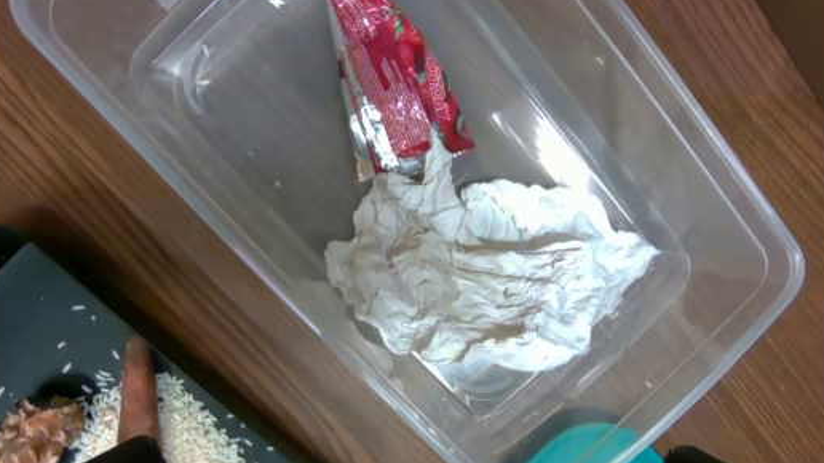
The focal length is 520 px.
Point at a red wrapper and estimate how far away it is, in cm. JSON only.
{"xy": [401, 102], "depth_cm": 27.1}
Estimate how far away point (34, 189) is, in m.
0.290
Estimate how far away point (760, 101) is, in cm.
33.8
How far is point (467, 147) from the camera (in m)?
0.298
